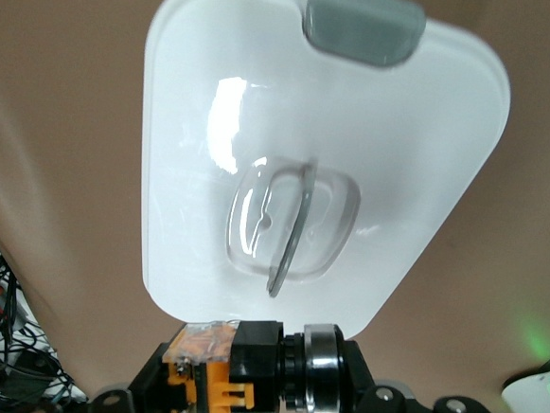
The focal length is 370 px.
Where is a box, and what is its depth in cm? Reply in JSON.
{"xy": [395, 115], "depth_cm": 23.1}
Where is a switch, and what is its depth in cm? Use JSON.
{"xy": [229, 376], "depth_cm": 12.8}
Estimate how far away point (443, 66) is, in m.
0.21
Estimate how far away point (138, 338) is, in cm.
71.1
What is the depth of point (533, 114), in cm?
39.0
